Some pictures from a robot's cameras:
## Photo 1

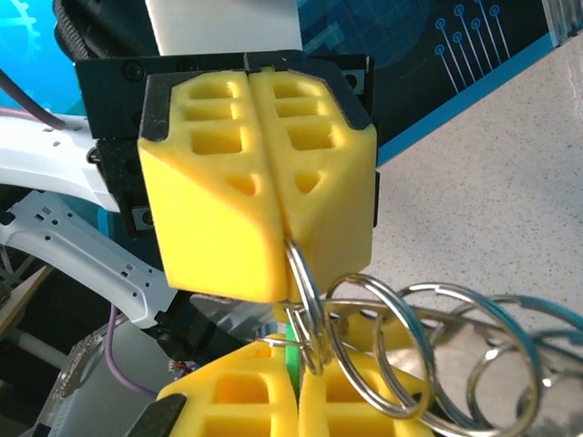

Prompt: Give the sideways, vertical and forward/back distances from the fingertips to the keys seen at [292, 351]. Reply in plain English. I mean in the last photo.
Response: 0.2 cm left, 1.4 cm up and 1.2 cm back to reach the keys seen at [292, 351].

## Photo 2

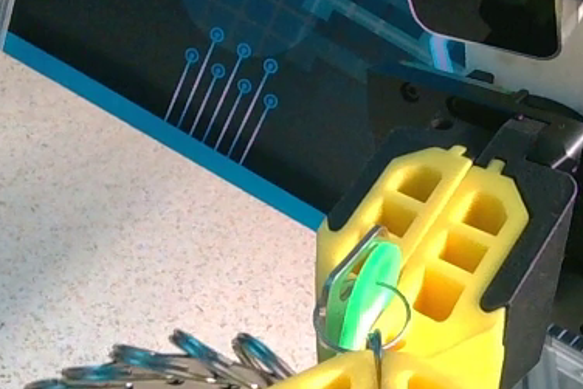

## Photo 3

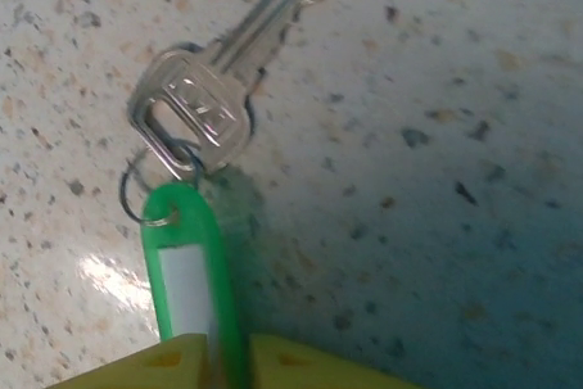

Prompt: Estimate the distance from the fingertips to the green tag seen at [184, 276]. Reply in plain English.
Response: That's about 1.7 cm.

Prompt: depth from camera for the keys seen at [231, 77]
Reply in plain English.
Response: It's about 9.6 cm away.

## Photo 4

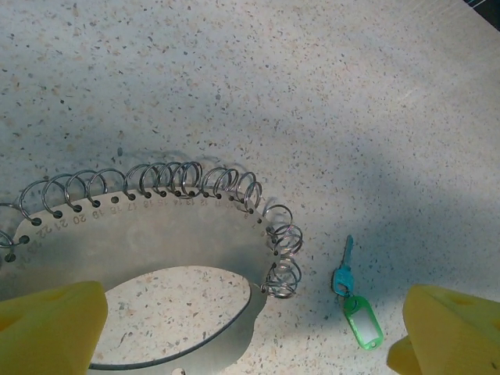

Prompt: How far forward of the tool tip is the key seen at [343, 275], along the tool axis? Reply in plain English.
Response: 12.8 cm forward.

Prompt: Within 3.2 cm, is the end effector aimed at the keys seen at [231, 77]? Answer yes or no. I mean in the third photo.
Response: no

